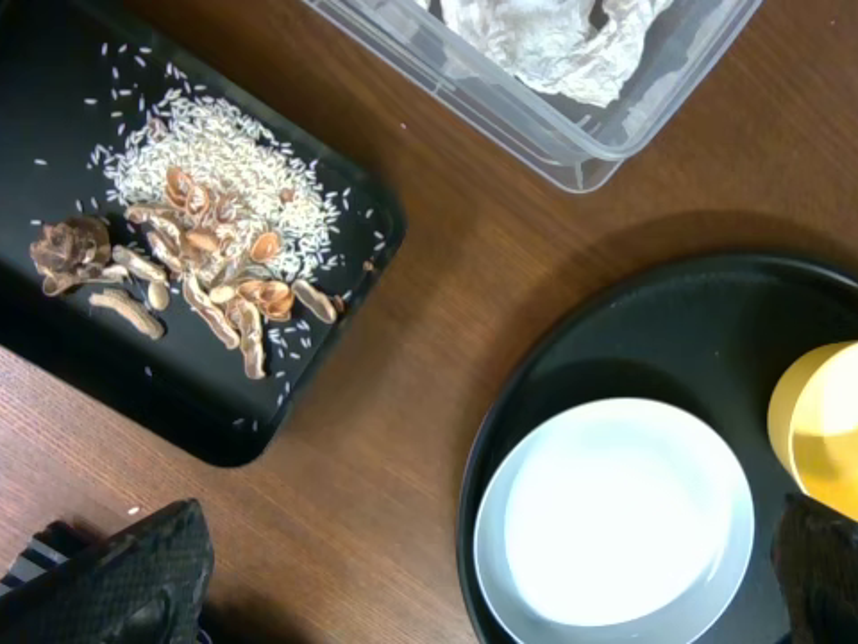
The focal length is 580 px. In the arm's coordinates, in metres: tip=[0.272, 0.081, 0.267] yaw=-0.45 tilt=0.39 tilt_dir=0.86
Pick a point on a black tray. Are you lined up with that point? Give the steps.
Black tray: pixel (13, 124)
Spot straight below the gripper: (450, 340)
Error right in the image ≈ -0.250 m
Error up in the image ≈ 0.125 m
Image right, in the arm's axes = (cos(yaw), sin(yaw)) = (cos(-0.45), sin(-0.45)) = (0.900, -0.435)
Image up, in the arm's axes = (-sin(yaw), cos(yaw)) = (0.435, 0.900)
Move = error right * image right + error up * image up = -0.250 * (0.900, -0.435) + 0.125 * (0.435, 0.900) = (-0.171, 0.221) m
Goal = tip + move = (0.272, 0.081) + (-0.171, 0.221) = (0.101, 0.302) m
Length of the move = sqrt((-0.171)^2 + 0.221^2) = 0.279 m
Lined up (within 0.02 m)? 0.279 >= 0.02, so no
